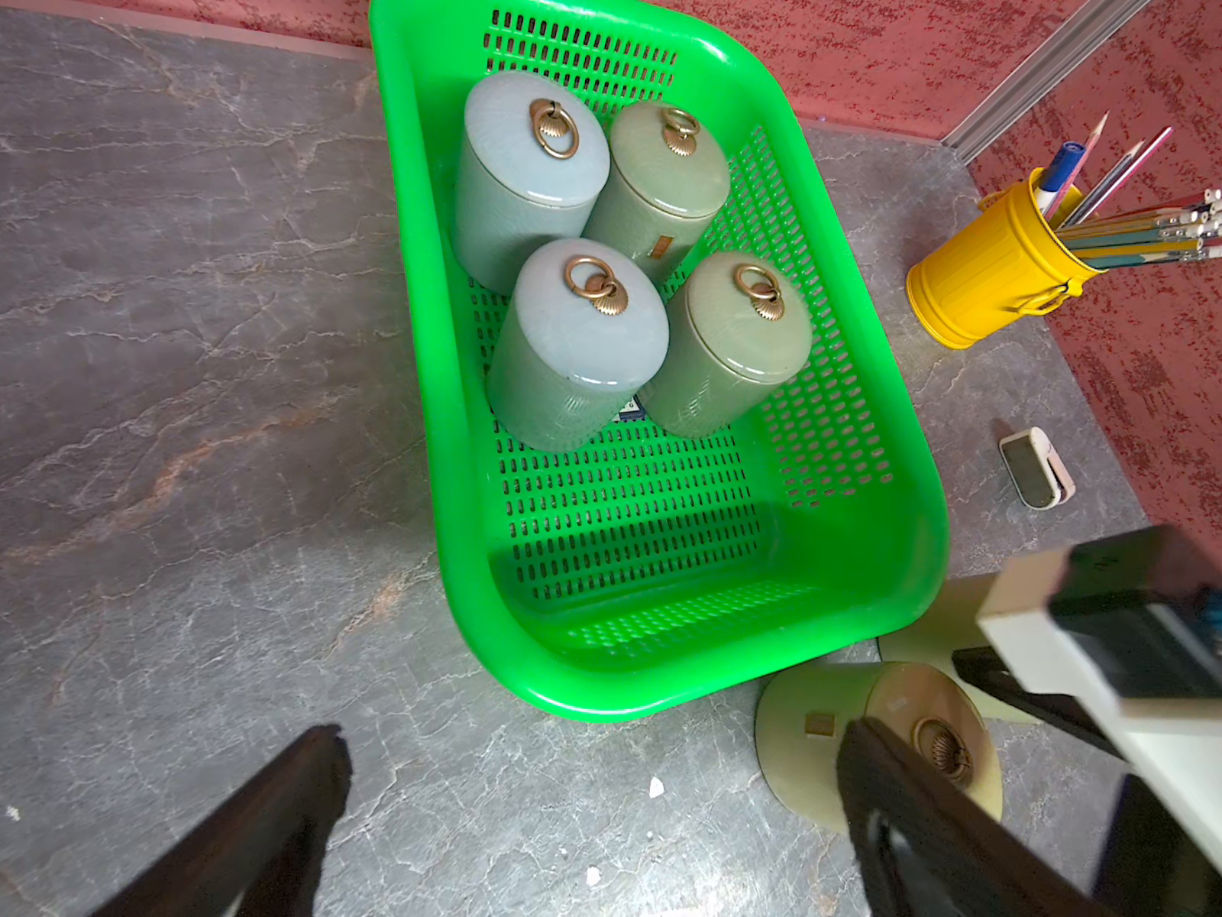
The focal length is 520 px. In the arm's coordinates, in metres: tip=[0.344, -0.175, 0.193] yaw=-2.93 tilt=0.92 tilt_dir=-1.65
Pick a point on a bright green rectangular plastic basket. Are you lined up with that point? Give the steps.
Bright green rectangular plastic basket: pixel (652, 565)
Spot straight below the gripper: (462, 710)
Offset right in the image ≈ 0.106 m
Offset up in the image ≈ 0.073 m
Image right, in the arm's axes = (cos(yaw), sin(yaw)) = (cos(-2.93), sin(-2.93)) = (-0.978, -0.210)
Image up, in the arm's axes = (-sin(yaw), cos(yaw)) = (0.210, -0.978)
Move = offset right × image right + offset up × image up = 0.106 × (-0.978, -0.210) + 0.073 × (0.210, -0.978) = (-0.088, -0.094) m
New position = tip + move = (0.344, -0.175) + (-0.088, -0.094) = (0.256, -0.269) m
Length of the move = √((-0.088)² + (-0.094)²) = 0.129 m
Lined up (within 0.02 m)? 0.129 ≥ 0.02, so no
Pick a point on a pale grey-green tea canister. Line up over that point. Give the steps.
Pale grey-green tea canister: pixel (738, 313)
Spot straight below the gripper: (462, 710)
Offset right in the image ≈ 0.115 m
Offset up in the image ≈ 0.181 m
Image right, in the arm's axes = (cos(yaw), sin(yaw)) = (cos(-2.93), sin(-2.93)) = (-0.978, -0.210)
Image up, in the arm's axes = (-sin(yaw), cos(yaw)) = (0.210, -0.978)
Move = offset right × image right + offset up × image up = 0.115 × (-0.978, -0.210) + 0.181 × (0.210, -0.978) = (-0.074, -0.201) m
New position = tip + move = (0.344, -0.175) + (-0.074, -0.201) = (0.270, -0.376) m
Length of the move = √((-0.074)² + (-0.201)²) = 0.214 m
Lined up to begin with (within 0.02 m)? 0.214 ≥ 0.02, so no
